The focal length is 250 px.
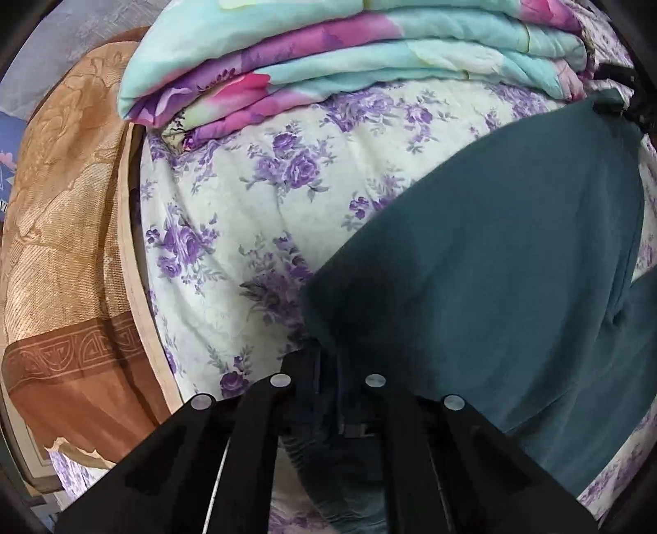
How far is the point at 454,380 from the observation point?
0.100 metres

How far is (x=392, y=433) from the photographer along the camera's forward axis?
0.177 ft

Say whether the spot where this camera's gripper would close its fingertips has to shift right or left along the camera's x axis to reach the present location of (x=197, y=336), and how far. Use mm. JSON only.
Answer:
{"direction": "left", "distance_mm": 69}

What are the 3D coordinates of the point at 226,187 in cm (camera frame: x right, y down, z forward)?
(-6.0, -5.0, 13.8)

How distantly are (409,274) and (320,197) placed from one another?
0.061 meters

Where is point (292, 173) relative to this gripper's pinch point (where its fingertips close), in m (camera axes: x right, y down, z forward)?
(-0.019, -0.089, 0.005)

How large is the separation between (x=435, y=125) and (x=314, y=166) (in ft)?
0.271

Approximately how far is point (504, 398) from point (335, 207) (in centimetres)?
13.5

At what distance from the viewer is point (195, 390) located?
0.113 m

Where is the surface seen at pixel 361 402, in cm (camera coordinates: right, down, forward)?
(1.1, 4.2, 7.2)

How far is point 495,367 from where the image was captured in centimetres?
9.7

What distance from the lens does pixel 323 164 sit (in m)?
0.135

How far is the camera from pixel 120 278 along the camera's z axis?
0.122 meters

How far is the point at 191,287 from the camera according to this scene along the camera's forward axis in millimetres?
124

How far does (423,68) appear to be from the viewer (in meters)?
0.128

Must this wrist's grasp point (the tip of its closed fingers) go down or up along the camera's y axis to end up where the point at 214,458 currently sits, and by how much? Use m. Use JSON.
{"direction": "down", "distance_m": 0.020}

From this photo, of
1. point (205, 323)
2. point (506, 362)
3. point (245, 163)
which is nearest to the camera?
point (506, 362)

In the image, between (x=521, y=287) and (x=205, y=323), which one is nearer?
(x=521, y=287)

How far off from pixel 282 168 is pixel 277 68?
2.76 inches

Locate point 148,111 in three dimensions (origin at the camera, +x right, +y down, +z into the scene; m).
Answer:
(-0.129, -0.115, 0.121)

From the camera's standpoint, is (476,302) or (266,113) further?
(266,113)

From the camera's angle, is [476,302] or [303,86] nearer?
[476,302]

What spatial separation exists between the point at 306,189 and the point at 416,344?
96 mm

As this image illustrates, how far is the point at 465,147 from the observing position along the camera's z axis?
4.63 inches

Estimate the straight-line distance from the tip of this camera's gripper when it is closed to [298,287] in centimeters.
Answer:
3.1

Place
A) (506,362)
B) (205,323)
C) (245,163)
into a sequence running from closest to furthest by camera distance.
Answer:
(506,362) → (205,323) → (245,163)

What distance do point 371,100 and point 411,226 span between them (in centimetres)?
9.9
